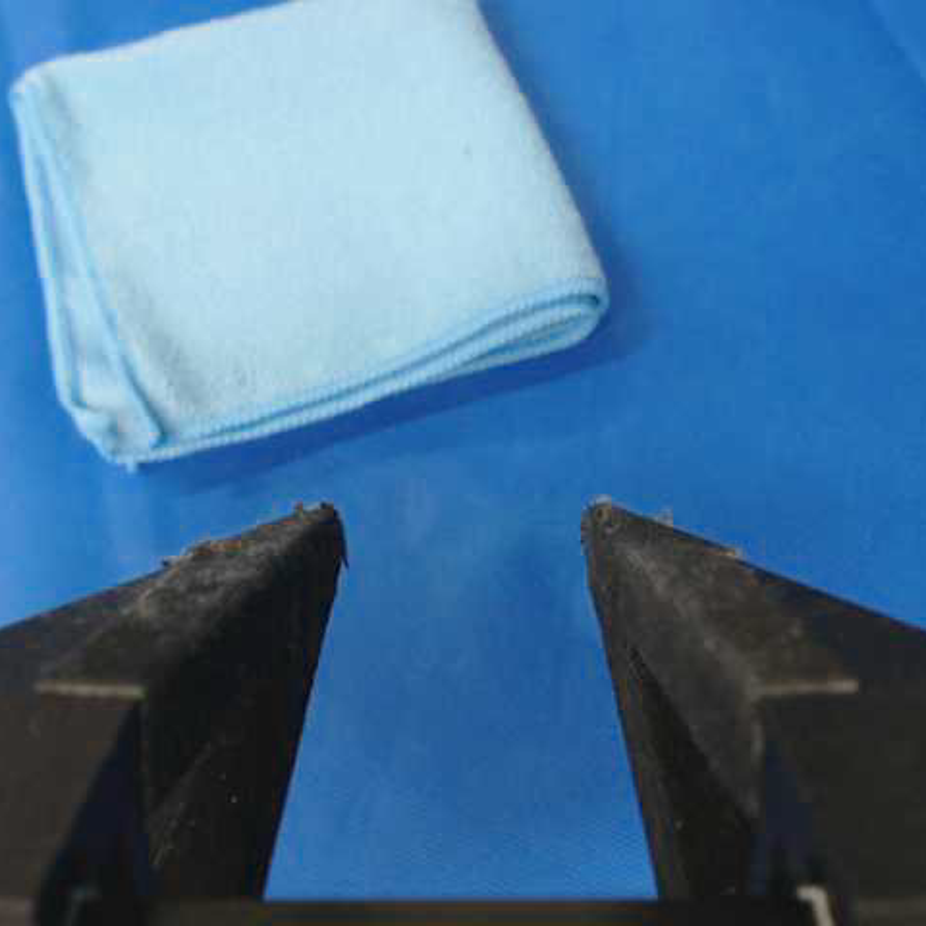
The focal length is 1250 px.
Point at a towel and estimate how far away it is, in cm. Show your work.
Position in the image: (305, 213)
Edge pixels: (41, 276), (548, 150)
Span in pixels = √((548 − 41)² + (276 − 150)²) = 522 px
Actual span ≈ 15.0 cm
Depth = focal length × actual span / span in pixels = 1250 × 15.0 / 522 = 35.9 cm
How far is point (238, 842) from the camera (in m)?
0.117
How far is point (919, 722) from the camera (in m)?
0.082
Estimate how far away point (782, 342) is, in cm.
34.3
